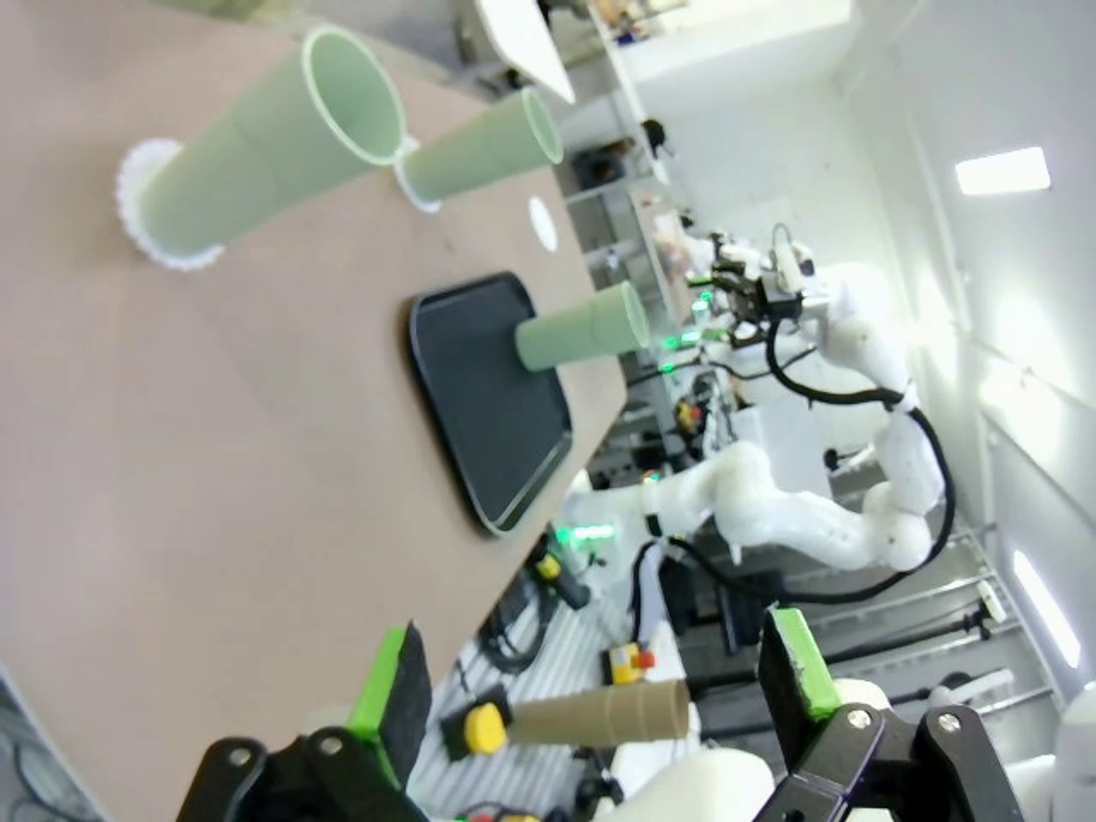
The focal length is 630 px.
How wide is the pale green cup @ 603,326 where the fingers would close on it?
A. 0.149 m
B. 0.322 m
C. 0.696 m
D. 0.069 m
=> D.
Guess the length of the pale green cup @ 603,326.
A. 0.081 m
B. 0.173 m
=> B.
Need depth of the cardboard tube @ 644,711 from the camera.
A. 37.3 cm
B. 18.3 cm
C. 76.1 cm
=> C.
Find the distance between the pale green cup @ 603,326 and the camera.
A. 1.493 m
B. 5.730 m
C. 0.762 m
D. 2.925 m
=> C.
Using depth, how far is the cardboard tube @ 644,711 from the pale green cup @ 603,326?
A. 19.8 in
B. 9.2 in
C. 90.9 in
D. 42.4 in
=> A.
